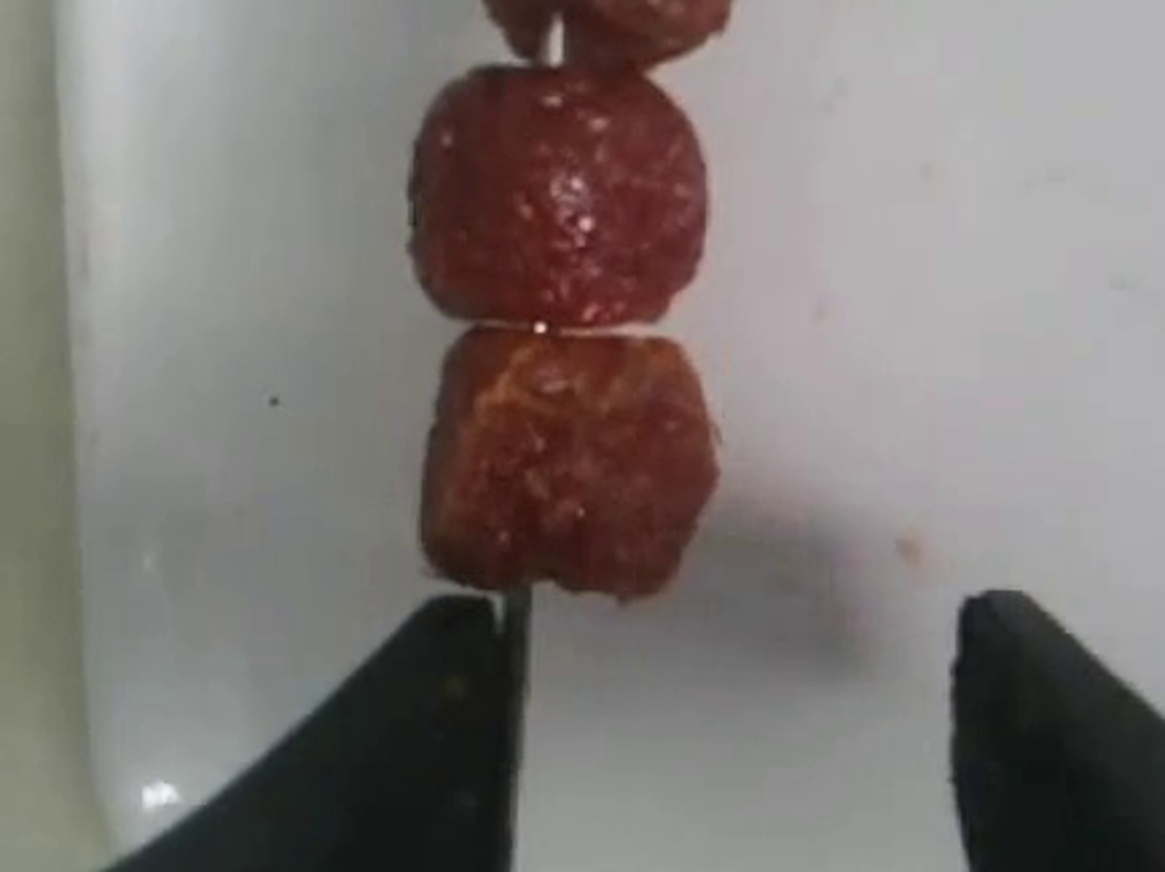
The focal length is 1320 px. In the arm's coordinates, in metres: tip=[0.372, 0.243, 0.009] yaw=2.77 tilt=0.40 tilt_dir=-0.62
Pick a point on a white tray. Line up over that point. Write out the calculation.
White tray: at (1136, 293)
Going straight down, the gripper lands at: (812, 588)
Offset right in the picture: about 0.029 m
Offset up in the picture: about 0.035 m
Picture right, in the arm's axes = (cos(yaw), sin(yaw)) = (cos(2.77), sin(2.77)) = (-0.932, 0.363)
Picture up, in the arm's axes = (-sin(yaw), cos(yaw)) = (-0.363, -0.932)
Move = offset right * picture right + offset up * picture up = 0.029 * (-0.932, 0.363) + 0.035 * (-0.363, -0.932) = (-0.040, -0.022) m
Goal = tip + move = (0.372, 0.243) + (-0.040, -0.022) = (0.332, 0.221) m
Length of the move = sqrt((-0.040)^2 + (-0.022)^2) = 0.046 m
Already lined up (within 0.02 m)? 0.046 >= 0.02, so no
